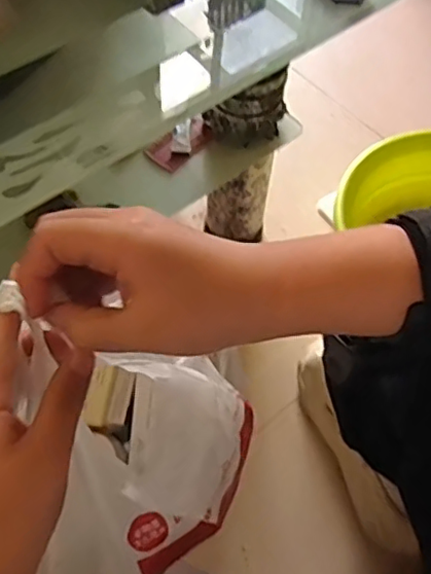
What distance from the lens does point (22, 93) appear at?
728mm

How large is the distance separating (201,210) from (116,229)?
0.673 m

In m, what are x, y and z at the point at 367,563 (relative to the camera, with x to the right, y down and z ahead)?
(0.168, 0.305, 0.717)

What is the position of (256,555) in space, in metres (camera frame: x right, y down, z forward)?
(0.045, 0.295, 0.708)

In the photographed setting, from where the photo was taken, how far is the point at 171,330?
0.277 m

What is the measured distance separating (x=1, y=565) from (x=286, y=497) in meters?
0.521

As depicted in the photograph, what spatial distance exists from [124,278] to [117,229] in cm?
2.1

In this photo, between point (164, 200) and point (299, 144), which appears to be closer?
point (164, 200)

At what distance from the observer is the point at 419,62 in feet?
3.653

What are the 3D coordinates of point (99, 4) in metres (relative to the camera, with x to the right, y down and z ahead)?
(-0.115, -0.279, 0.594)

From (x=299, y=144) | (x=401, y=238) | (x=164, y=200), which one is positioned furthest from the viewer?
(x=299, y=144)

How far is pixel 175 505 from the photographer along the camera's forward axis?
0.377 metres

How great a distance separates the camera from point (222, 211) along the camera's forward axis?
84.9 centimetres

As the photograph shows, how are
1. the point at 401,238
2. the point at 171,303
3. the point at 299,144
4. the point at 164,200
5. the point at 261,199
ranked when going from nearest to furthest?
the point at 171,303 < the point at 401,238 < the point at 164,200 < the point at 261,199 < the point at 299,144

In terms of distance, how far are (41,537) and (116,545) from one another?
0.114m

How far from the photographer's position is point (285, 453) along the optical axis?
2.519 feet

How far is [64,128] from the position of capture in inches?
18.86

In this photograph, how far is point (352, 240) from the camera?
295 mm

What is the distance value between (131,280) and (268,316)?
0.067 meters

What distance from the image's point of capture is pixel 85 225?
268 mm

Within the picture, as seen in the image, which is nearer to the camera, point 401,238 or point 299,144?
point 401,238

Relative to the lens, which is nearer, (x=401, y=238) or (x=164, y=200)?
(x=401, y=238)

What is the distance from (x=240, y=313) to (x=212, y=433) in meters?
0.136
